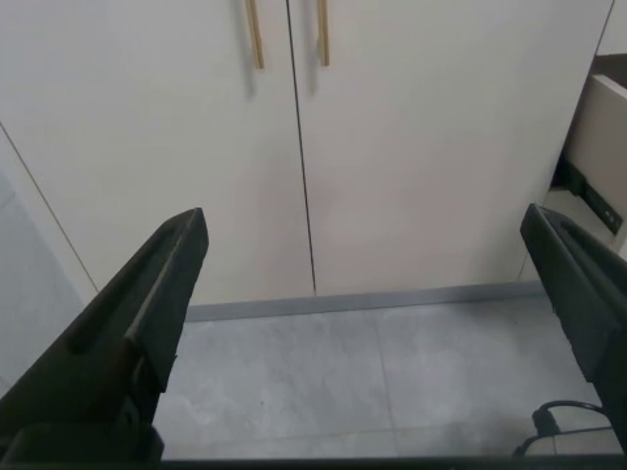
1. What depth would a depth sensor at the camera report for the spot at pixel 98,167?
24.8 in.
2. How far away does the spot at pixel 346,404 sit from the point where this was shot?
31.5 in.
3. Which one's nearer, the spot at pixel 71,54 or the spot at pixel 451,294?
The spot at pixel 71,54.
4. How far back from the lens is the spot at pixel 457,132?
24.9 in.
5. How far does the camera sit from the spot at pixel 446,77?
22.7 in.
